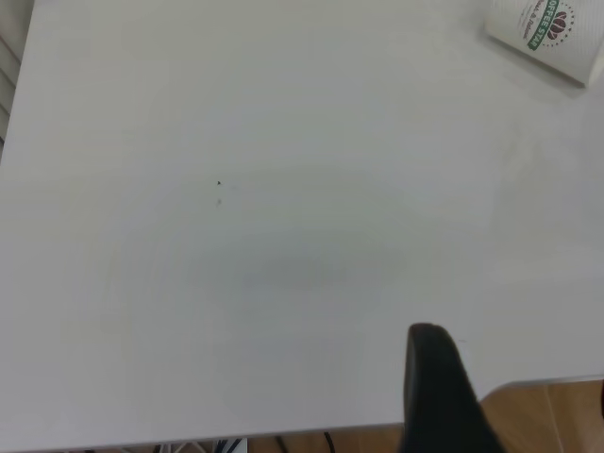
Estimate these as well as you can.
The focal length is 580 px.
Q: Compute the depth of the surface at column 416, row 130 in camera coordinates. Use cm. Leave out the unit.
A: 57.4
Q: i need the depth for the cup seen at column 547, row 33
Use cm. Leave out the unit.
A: 55.8
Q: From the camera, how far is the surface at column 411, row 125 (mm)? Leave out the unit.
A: 577
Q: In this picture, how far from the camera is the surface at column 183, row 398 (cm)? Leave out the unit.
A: 46.3
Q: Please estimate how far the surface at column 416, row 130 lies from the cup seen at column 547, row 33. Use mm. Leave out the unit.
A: 152
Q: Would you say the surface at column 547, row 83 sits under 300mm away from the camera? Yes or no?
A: No.
